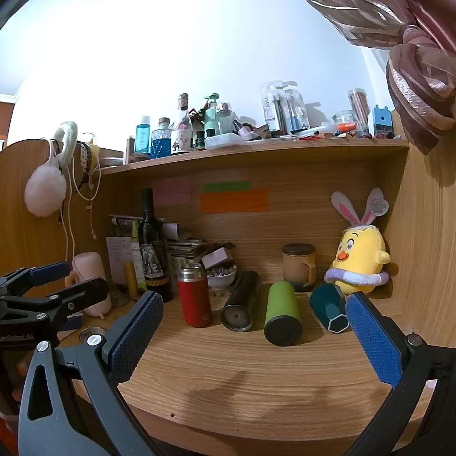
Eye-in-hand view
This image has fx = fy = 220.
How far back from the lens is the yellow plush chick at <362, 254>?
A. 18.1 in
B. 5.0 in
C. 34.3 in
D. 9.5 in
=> A
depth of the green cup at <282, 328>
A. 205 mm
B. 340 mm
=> B
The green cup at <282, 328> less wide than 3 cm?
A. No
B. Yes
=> A
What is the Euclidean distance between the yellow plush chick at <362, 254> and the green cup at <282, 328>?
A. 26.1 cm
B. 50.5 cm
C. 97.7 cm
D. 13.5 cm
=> A
